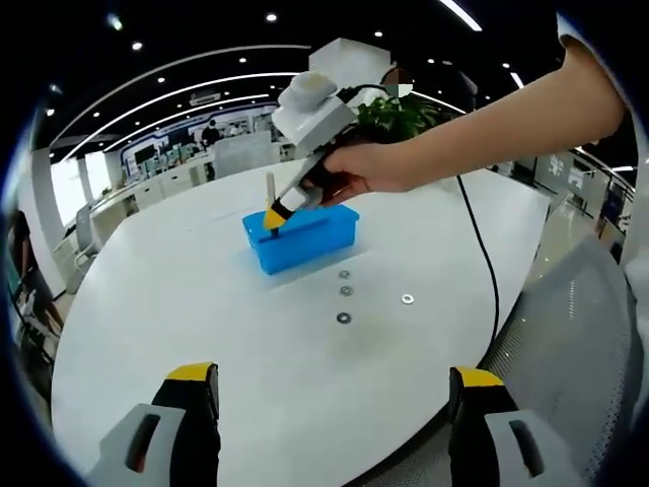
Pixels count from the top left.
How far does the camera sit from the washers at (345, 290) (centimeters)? 27.6
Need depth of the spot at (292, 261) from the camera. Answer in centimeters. 30.9
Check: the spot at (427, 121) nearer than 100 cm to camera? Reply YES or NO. YES
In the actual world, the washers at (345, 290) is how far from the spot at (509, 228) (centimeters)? 48.6
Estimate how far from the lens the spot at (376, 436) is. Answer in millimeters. 133
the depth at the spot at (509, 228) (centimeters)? 42.6
